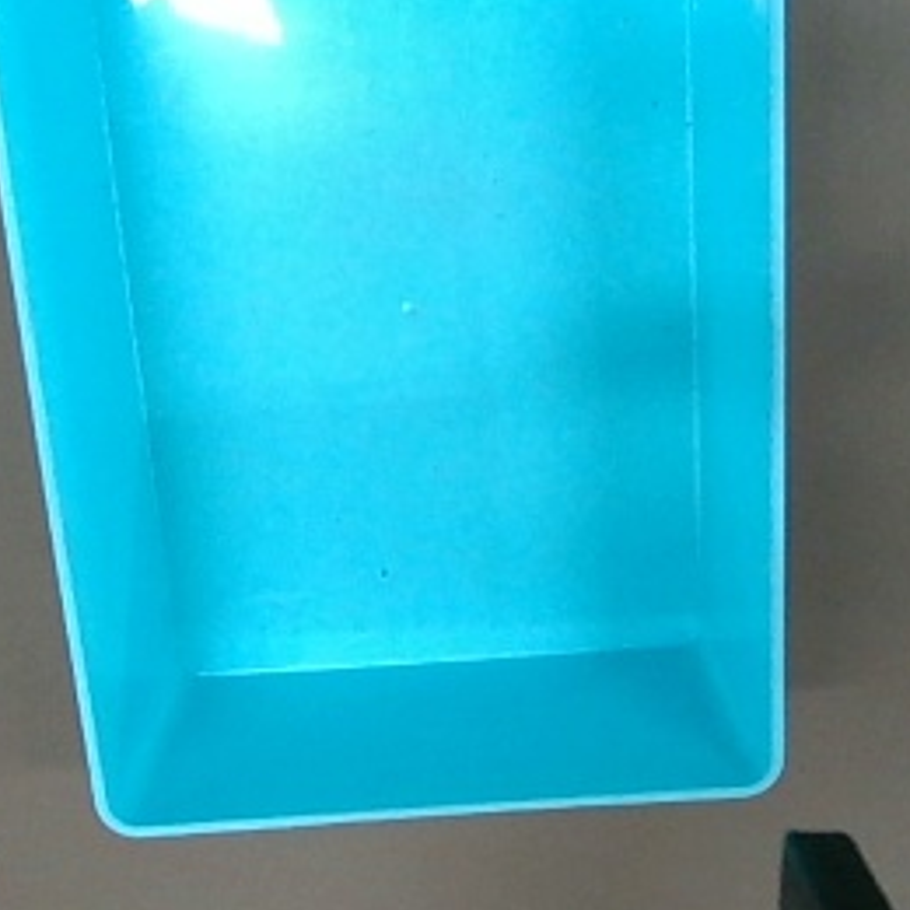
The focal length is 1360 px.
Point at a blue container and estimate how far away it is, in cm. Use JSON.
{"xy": [425, 316], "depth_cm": 53.0}
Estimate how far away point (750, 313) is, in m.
0.459
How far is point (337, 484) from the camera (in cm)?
54.8
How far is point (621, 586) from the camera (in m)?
0.563
